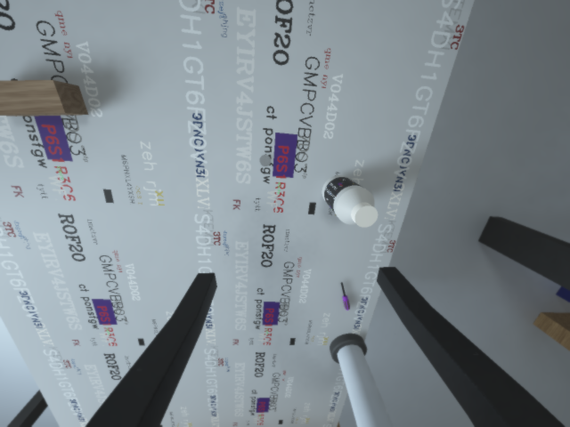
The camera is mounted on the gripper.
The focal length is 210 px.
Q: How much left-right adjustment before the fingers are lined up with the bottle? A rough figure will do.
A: 9 cm to the right
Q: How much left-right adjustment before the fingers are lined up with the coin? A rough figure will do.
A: 3 cm to the left
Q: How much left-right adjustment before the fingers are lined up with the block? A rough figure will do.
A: 31 cm to the left
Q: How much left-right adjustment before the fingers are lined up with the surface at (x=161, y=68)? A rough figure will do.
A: 17 cm to the left
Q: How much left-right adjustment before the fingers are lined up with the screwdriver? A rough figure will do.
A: 13 cm to the right
